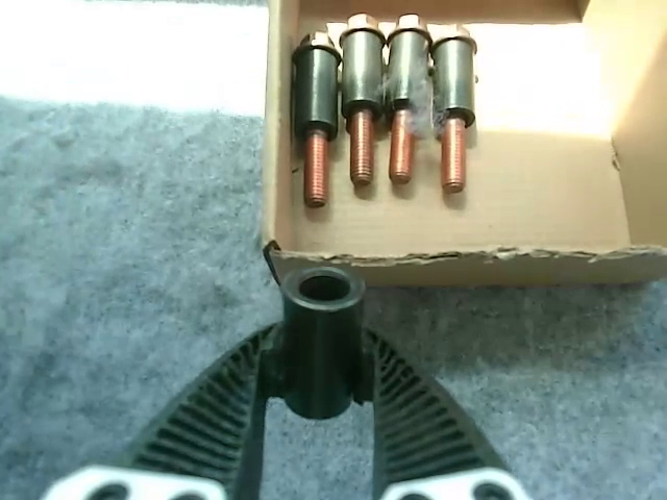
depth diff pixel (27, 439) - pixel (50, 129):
-3.7 centimeters
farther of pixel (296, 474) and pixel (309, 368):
Pixel (296, 474)
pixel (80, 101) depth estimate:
20.1 centimeters
